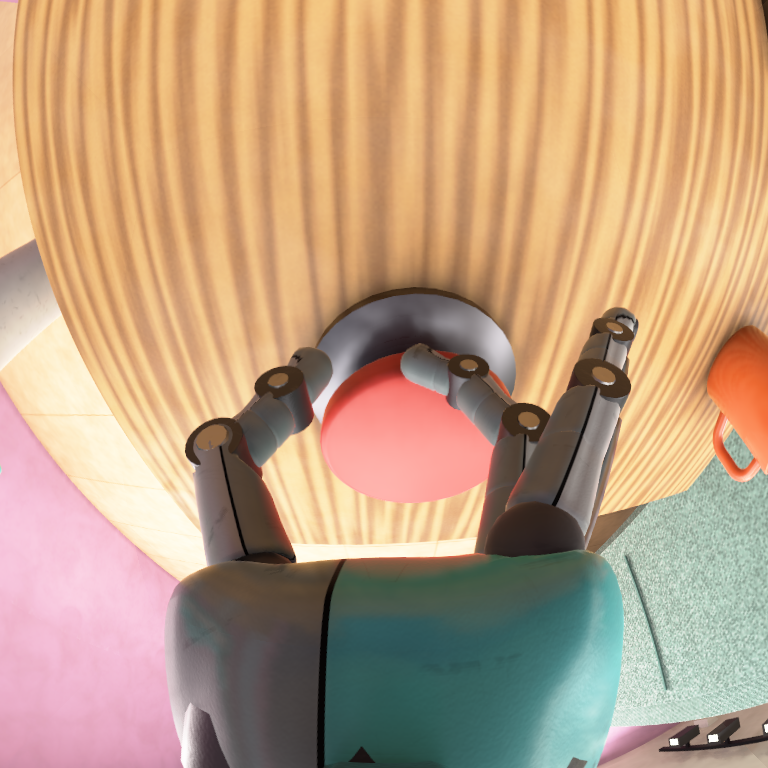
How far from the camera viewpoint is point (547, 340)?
16.9 cm

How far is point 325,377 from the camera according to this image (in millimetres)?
114

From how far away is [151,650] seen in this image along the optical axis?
2006 millimetres

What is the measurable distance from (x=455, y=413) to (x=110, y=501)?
108.86 inches

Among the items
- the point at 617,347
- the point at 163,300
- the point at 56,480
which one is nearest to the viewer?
the point at 617,347

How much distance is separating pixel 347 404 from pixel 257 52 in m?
0.150

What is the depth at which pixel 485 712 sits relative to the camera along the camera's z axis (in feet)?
0.065

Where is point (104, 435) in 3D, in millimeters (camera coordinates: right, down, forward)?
(-1493, 275, 1372)

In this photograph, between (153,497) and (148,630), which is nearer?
(153,497)

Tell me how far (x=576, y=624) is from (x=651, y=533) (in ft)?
4.615

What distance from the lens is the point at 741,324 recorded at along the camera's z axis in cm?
15.7

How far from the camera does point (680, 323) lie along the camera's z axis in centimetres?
16.0

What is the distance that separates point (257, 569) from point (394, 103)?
14.9 centimetres

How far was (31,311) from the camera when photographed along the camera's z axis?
1.091 feet

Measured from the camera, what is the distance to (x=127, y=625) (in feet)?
6.046

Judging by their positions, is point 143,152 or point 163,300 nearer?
point 143,152

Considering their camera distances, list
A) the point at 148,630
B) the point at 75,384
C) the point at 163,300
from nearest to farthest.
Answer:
the point at 163,300 < the point at 75,384 < the point at 148,630

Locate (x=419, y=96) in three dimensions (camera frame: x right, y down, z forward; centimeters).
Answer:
(1.4, -11.1, 9.8)

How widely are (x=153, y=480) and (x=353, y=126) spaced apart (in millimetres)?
2099

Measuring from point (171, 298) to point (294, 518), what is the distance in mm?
208

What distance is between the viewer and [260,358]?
17.2cm

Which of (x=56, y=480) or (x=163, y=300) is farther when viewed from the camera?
(x=56, y=480)

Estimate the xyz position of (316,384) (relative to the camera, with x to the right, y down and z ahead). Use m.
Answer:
(-0.022, 0.000, 0.110)
